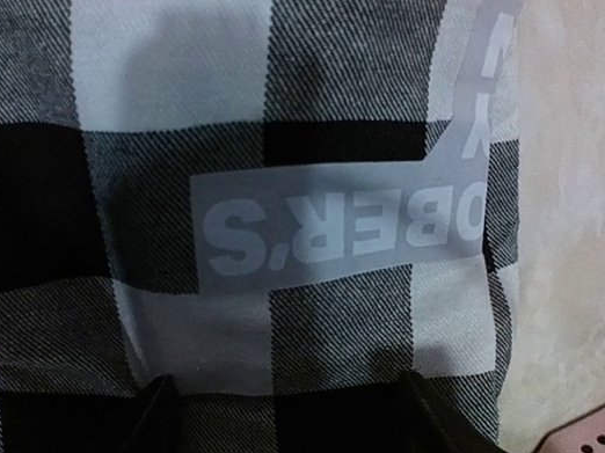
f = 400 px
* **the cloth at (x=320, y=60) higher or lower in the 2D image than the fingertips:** higher
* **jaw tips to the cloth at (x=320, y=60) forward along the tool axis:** 0.016 meters
